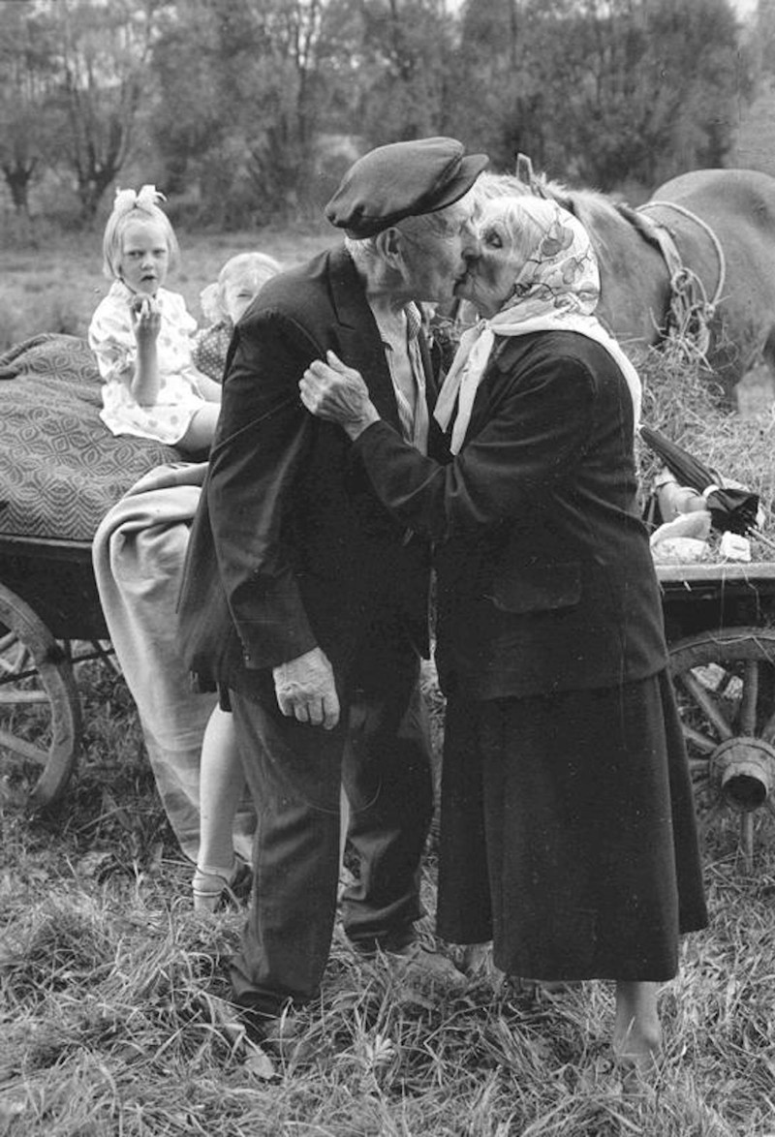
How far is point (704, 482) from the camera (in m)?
3.334
